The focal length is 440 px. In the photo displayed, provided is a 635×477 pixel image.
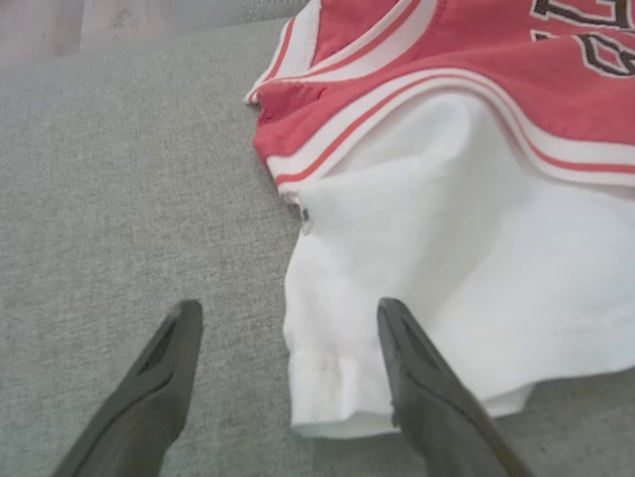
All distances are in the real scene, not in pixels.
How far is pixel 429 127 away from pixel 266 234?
0.195ft

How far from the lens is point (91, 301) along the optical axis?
0.424 feet

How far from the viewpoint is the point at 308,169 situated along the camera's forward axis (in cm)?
14.7

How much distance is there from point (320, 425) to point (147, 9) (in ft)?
4.98

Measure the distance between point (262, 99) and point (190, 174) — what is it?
0.145ft

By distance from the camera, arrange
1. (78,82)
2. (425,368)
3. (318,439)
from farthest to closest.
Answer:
(78,82)
(318,439)
(425,368)

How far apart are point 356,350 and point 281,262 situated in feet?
0.14

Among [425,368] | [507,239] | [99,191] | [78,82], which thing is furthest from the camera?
[78,82]

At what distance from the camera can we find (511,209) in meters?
0.14

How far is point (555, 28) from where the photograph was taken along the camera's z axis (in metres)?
0.24

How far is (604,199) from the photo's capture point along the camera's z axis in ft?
0.47

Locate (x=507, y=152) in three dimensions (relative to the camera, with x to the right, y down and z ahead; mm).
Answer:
(59, -27, 145)

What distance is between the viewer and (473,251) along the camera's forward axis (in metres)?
0.13

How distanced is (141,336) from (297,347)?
0.05m

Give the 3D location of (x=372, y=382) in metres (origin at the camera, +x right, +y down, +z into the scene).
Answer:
(0.013, 0.034, 0.102)

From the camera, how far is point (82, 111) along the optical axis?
213 mm

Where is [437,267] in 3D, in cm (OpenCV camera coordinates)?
(3.3, 0.8, 12.2)

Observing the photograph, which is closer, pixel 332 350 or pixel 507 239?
pixel 332 350

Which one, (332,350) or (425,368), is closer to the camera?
(425,368)

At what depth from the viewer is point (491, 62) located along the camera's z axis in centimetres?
18.0

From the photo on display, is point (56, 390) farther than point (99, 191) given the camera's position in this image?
No

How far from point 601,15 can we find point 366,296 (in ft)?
0.74

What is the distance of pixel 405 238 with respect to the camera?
12.0cm
